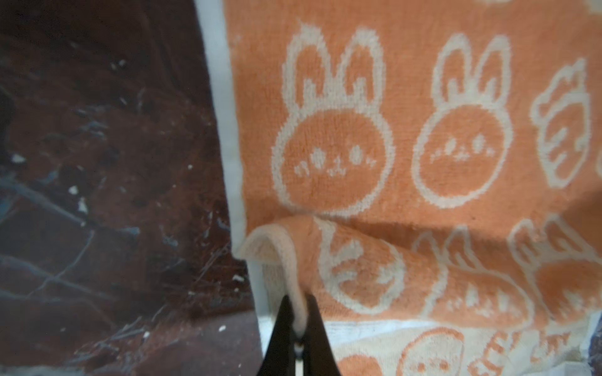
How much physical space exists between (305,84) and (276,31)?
18 mm

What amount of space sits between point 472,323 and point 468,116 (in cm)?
10.8

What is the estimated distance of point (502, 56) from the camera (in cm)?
8.6

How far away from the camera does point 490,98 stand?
0.090 m

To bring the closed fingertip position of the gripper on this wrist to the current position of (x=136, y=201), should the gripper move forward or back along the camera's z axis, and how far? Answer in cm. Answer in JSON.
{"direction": "back", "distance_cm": 1.8}

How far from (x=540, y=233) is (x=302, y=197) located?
0.137 m

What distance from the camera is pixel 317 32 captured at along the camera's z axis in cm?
7.2

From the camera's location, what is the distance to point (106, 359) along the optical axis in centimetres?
9.0

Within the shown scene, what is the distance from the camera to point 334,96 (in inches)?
3.09

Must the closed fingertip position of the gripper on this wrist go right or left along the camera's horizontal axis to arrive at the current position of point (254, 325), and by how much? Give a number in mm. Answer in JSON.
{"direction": "left", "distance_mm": 21}

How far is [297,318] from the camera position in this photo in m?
0.077

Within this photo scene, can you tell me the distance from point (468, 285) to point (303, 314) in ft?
0.303

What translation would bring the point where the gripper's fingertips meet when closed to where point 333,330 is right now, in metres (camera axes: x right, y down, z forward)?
(0.018, 0.017, 0.013)

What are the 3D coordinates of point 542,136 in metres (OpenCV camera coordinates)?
(0.116, -0.023, 0.101)

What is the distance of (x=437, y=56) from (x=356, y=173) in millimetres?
52

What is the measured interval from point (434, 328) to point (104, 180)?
0.177 m

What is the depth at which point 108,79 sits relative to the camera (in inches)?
2.58

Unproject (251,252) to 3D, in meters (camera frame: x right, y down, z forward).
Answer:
(-0.020, 0.025, 0.088)

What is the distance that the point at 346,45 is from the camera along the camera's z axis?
0.075 meters

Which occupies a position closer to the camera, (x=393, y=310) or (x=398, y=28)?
(x=398, y=28)

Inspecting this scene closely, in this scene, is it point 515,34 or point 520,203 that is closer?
point 515,34

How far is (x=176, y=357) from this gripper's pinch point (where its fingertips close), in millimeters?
60

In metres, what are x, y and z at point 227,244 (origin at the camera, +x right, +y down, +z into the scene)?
(-0.030, 0.022, 0.088)

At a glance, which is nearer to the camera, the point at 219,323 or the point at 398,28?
the point at 398,28

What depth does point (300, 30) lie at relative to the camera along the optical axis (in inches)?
2.79
